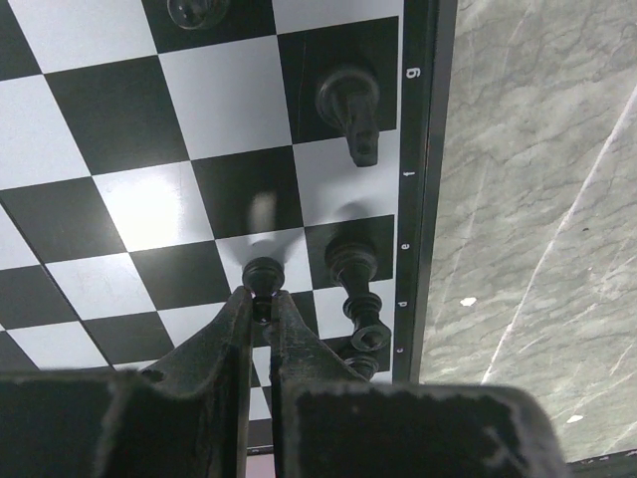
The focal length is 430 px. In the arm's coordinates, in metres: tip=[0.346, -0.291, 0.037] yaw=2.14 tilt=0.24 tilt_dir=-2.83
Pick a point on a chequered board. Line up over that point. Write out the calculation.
Chequered board: at (87, 134)
Going straight down, the gripper lands at: (265, 270)
Gap right in the picture ≈ -0.051 m
Gap up in the picture ≈ 0.053 m
Picture right, in the arm's axes = (cos(yaw), sin(yaw)) = (cos(2.14), sin(2.14)) = (-0.539, 0.842)
Picture up, in the arm's axes = (-sin(yaw), cos(yaw)) = (-0.842, -0.539)
Move = gap right × picture right + gap up × picture up = -0.051 × (-0.539, 0.842) + 0.053 × (-0.842, -0.539) = (-0.017, -0.072) m
New position = tip + move = (0.346, -0.291) + (-0.017, -0.072) = (0.329, -0.363) m
Length of the move = √((-0.017)² + (-0.072)²) = 0.074 m
Lined up already (within 0.02 m)? 0.074 ≥ 0.02, so no
